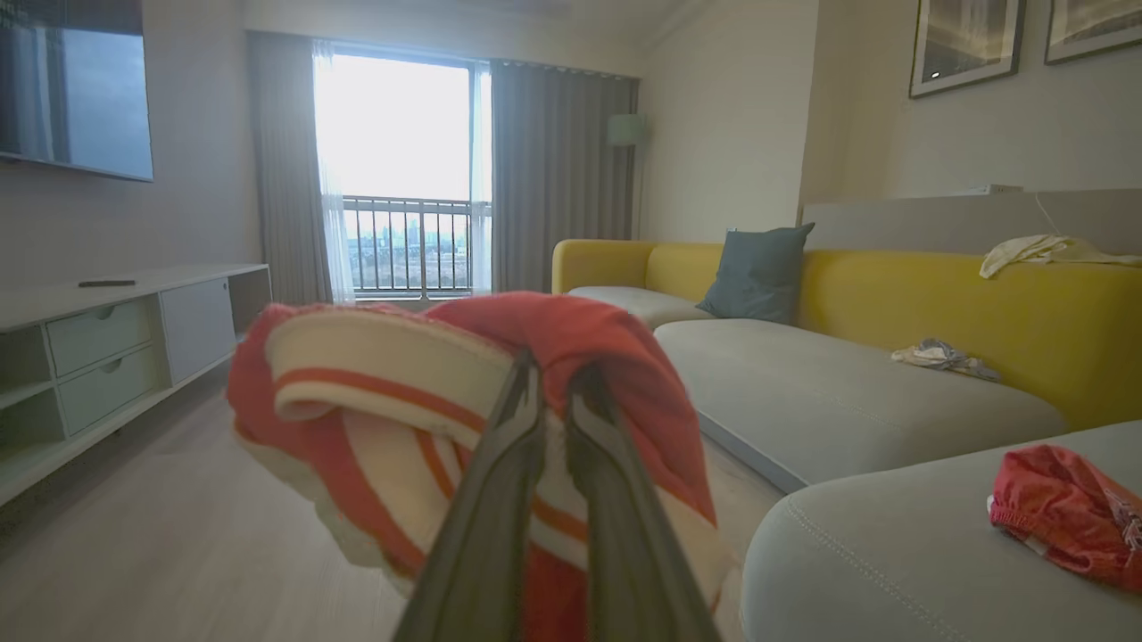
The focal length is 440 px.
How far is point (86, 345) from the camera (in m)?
1.035
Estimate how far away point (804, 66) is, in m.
2.104
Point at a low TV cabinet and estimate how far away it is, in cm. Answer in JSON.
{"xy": [115, 338], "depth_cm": 113.4}
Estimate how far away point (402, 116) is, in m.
3.234
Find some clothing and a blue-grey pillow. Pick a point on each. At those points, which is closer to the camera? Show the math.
Clothing: at (581, 338), depth ≈ 9.6 cm
Blue-grey pillow: at (753, 271), depth ≈ 184.1 cm
Depths: 9.6 < 184.1
Answer: clothing
